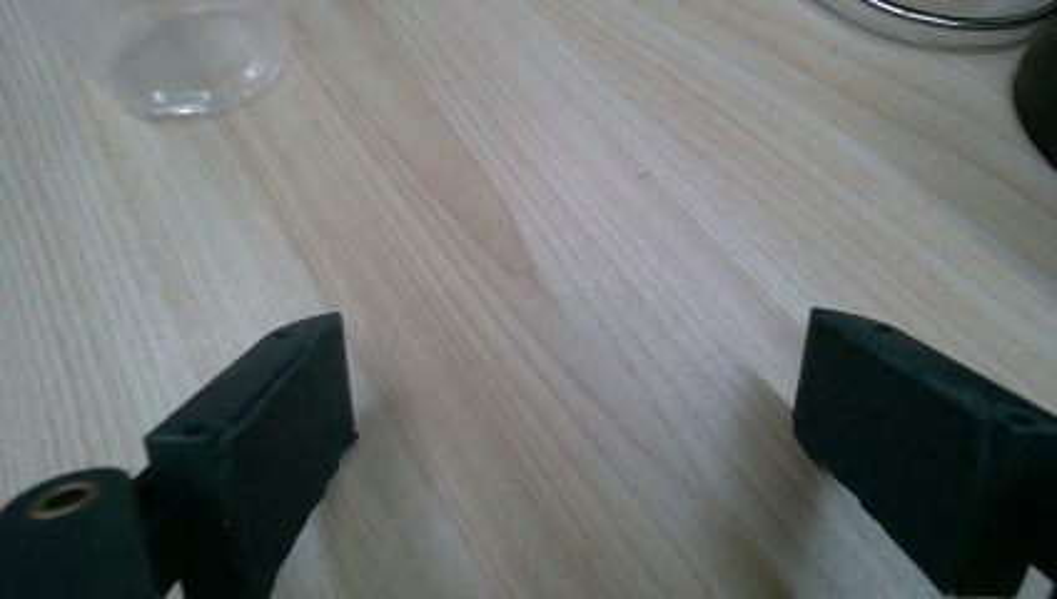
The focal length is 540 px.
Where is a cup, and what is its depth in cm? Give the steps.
Pixel: (185, 56)
Edges: (76, 58), (285, 58)
Apparent span = 285 - 76 = 209 px
Actual span ~ 5.6 cm
Distance = focal length * actual span / apparent span = 540 * 5.6 / 209 = 14.5 cm
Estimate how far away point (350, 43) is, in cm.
15.2
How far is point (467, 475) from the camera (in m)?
0.095
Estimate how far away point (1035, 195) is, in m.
0.125
